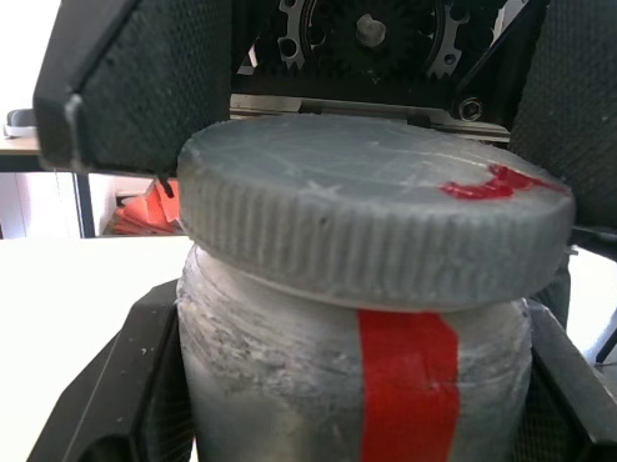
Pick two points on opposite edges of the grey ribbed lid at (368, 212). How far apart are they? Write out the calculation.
Real size ≈ 4.7 cm
Opposite edges: (180, 181), (565, 245)
Size in pixels = √((565 - 180)² + (245 - 181)²) = 390 px
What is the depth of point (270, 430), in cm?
6.0
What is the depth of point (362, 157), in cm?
6.5
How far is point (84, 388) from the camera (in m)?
0.07
